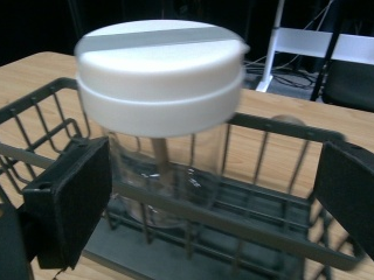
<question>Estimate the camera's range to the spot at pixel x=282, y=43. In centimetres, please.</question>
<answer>165.8 cm</answer>
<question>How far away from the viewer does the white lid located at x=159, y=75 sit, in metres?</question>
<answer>0.099 m</answer>
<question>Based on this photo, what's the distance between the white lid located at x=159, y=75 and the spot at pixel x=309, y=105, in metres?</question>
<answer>0.359 m</answer>
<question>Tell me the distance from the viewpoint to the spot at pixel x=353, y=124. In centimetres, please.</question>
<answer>35.5 cm</answer>
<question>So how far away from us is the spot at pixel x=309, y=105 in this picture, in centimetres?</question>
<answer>39.5 cm</answer>
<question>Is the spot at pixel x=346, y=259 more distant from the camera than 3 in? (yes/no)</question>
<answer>Yes</answer>
